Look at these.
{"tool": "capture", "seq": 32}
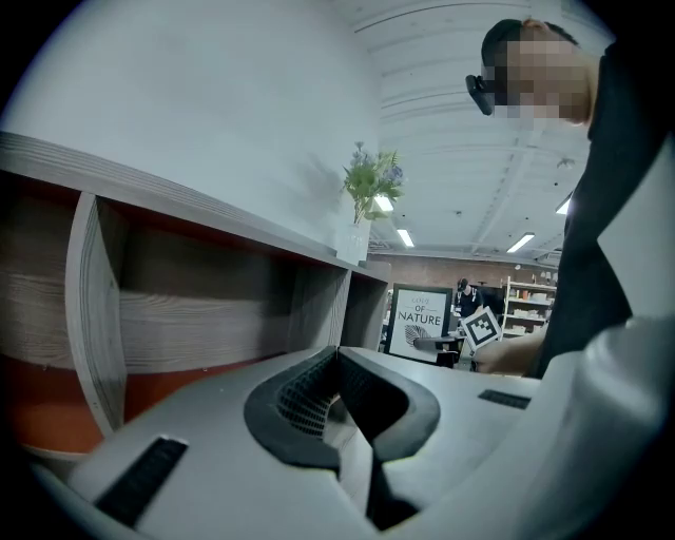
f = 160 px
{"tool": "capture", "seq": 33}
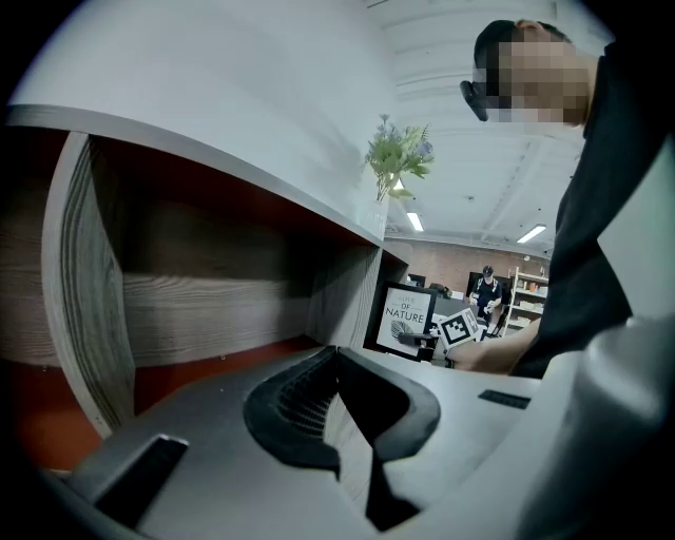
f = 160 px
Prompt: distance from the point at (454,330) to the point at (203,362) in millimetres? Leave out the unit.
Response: 453

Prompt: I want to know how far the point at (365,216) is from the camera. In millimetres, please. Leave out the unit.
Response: 384

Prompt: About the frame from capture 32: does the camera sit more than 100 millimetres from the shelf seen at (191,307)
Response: yes

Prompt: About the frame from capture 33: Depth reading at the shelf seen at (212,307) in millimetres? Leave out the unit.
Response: 177

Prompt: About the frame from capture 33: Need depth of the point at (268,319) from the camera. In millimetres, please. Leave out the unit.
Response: 252

